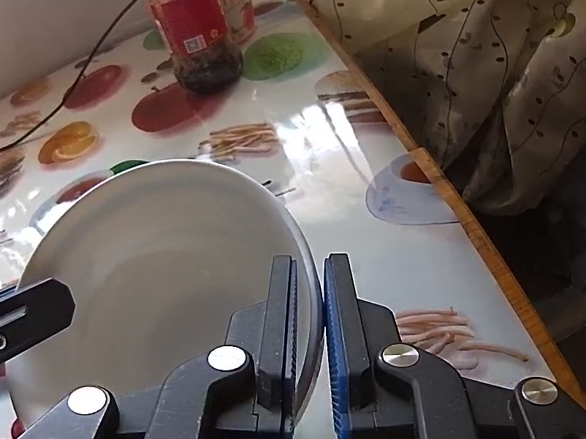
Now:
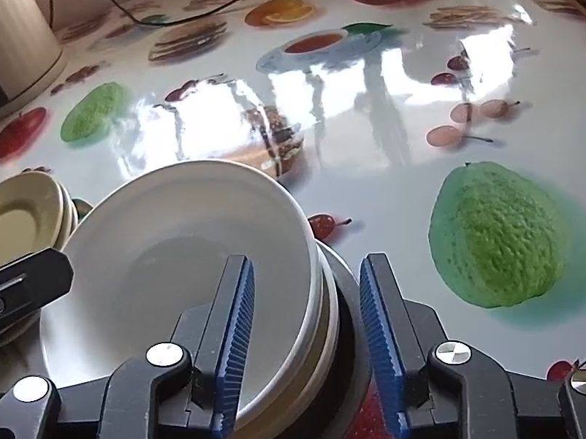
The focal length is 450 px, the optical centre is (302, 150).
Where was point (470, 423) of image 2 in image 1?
on the gripper
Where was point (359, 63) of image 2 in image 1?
hidden
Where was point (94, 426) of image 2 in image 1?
on the gripper
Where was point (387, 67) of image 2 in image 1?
hidden
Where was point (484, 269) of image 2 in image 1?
out of view
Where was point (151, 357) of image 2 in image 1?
on the gripper
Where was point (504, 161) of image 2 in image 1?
hidden
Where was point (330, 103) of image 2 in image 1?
hidden
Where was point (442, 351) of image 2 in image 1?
on the gripper
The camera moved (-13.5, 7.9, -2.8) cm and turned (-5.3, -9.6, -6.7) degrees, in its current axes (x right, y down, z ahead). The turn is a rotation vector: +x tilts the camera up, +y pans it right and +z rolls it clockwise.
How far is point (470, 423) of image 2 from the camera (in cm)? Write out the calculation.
Same point in image 1: it moves with the camera, so can't triangulate
Estimated depth ≈ 5.7 cm
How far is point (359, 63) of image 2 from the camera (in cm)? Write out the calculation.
Same point in image 1: hidden, so can't triangulate
Estimated depth ≈ 35.5 cm
